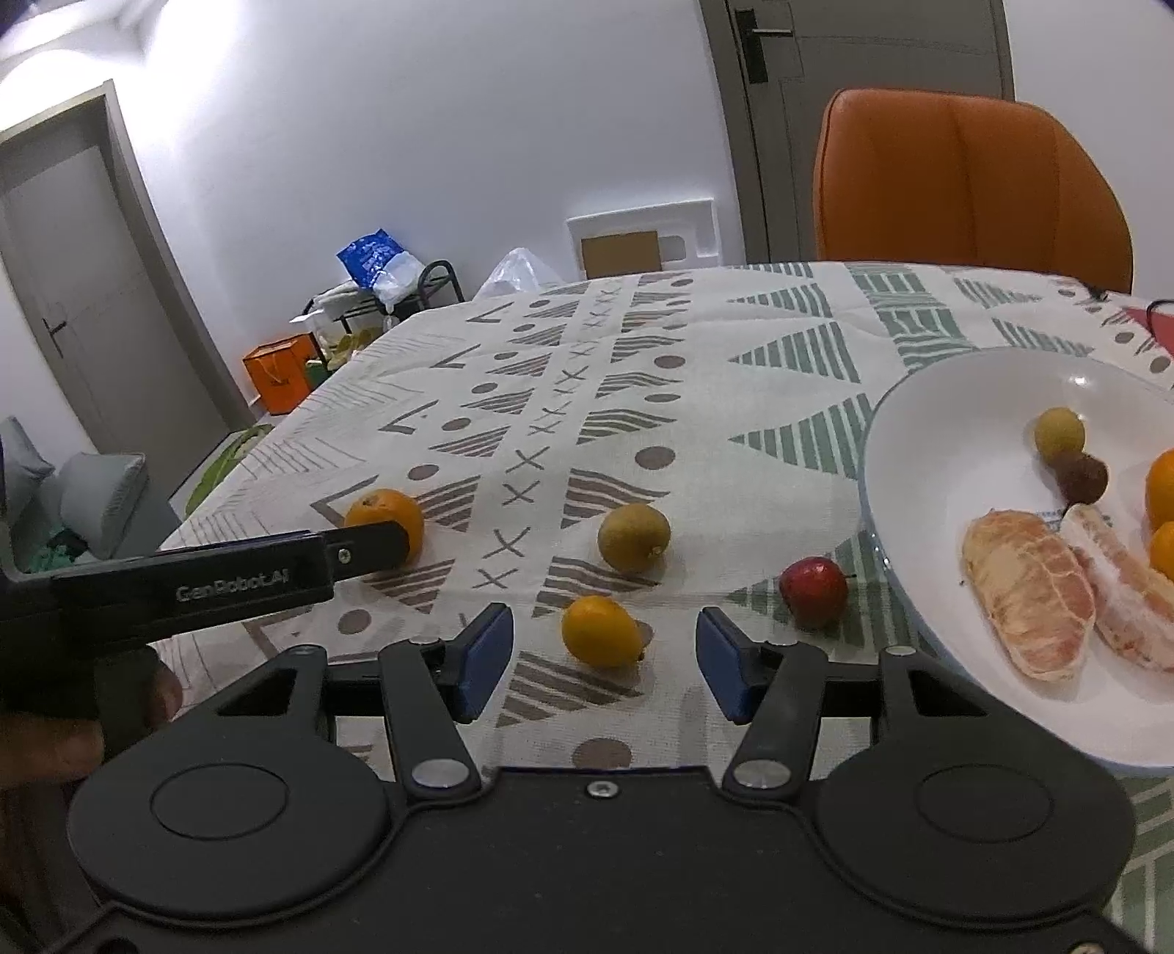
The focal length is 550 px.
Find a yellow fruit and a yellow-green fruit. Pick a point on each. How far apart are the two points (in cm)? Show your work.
Yellow fruit: at (601, 634), depth ≈ 17.3 cm
Yellow-green fruit: at (633, 534), depth ≈ 20.2 cm
Difference across the image ≈ 3.2 cm
Depth difference = 20.2 − 17.3 = 2.9 cm
Distance = √(difference across the image² + depth difference²) = √(3.2² + 2.9²) = 4.3 cm
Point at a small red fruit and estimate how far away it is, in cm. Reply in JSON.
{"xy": [813, 584], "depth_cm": 16.5}
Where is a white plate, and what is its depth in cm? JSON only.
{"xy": [947, 448], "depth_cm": 19.6}
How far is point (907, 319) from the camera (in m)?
0.30
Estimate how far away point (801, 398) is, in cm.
26.7
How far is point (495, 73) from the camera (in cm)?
129.0
